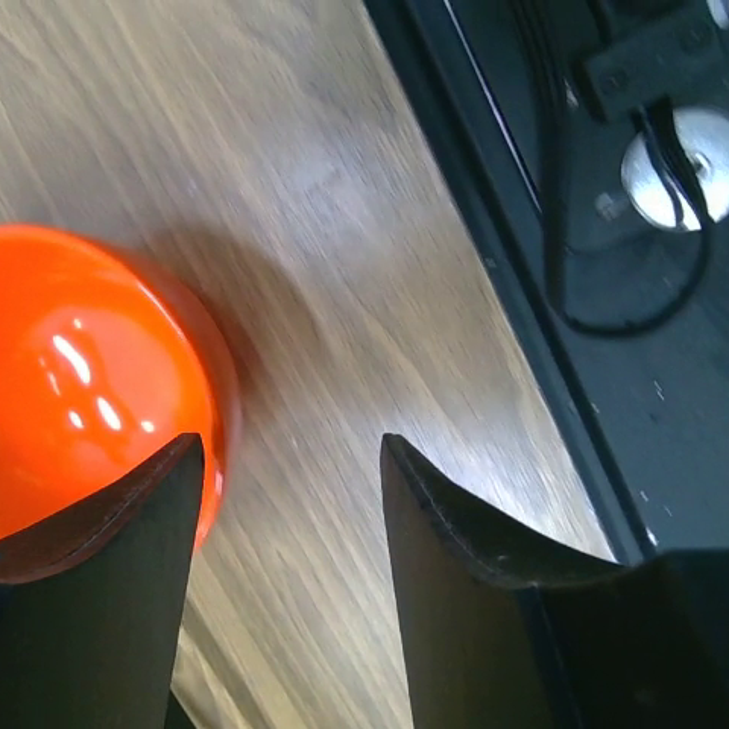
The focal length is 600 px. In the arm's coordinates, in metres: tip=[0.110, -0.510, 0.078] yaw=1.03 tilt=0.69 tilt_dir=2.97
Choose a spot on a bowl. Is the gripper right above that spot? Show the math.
Bowl: pixel (49, 357)
Where the gripper would land: (344, 387)
Error right in the image ≈ -0.096 m
Error up in the image ≈ 0.010 m
Image right, in the arm's axes = (cos(yaw), sin(yaw)) = (cos(1.03), sin(1.03)) = (0.515, 0.857)
Image up, in the arm's axes = (-sin(yaw), cos(yaw)) = (-0.857, 0.515)
Move = error right × image right + error up × image up = -0.096 × (0.515, 0.857) + 0.010 × (-0.857, 0.515) = (-0.058, -0.077) m
New position = tip + move = (0.110, -0.510) + (-0.058, -0.077) = (0.052, -0.587) m
Length of the move = √((-0.058)² + (-0.077)²) = 0.096 m
Lined up (within 0.02 m)? 0.096 ≥ 0.02, so no
